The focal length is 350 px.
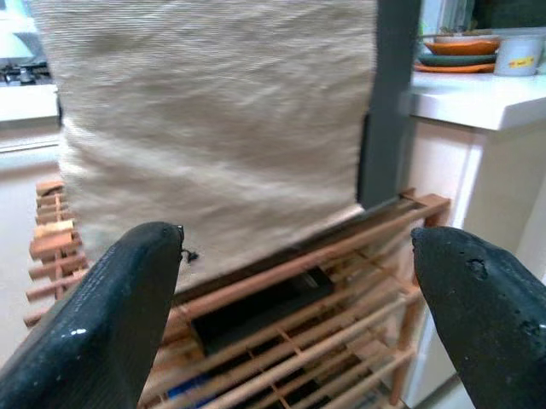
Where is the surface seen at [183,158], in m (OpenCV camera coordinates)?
(-0.081, -0.037, 0.311)

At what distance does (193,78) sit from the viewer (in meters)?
0.290

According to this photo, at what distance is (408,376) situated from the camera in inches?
30.05

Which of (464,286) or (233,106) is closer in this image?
(464,286)

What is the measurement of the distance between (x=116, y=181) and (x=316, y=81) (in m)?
0.216

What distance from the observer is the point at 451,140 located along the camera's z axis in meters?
0.552

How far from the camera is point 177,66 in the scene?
0.922ft

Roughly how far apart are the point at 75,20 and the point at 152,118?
3.29 inches

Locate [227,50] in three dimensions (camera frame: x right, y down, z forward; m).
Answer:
(-0.040, -0.129, 0.296)

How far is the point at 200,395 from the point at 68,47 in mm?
435

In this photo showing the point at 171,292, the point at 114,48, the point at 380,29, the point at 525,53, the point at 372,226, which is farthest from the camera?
the point at 525,53

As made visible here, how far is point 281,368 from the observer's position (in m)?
0.490

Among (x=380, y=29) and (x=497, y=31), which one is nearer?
(x=380, y=29)

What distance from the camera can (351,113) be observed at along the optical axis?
400 mm

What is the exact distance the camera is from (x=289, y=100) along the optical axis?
0.345 m

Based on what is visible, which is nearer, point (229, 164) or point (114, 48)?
point (114, 48)

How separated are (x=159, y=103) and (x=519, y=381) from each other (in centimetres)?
28.6

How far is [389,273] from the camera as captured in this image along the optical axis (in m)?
0.701

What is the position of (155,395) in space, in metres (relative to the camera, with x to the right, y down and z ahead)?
(-0.158, 0.262, 0.456)

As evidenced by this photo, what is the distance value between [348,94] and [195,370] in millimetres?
419

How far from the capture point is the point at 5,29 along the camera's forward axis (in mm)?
840

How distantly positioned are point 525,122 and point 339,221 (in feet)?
1.057

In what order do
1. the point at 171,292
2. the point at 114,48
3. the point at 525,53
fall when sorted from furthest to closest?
the point at 525,53 > the point at 114,48 > the point at 171,292
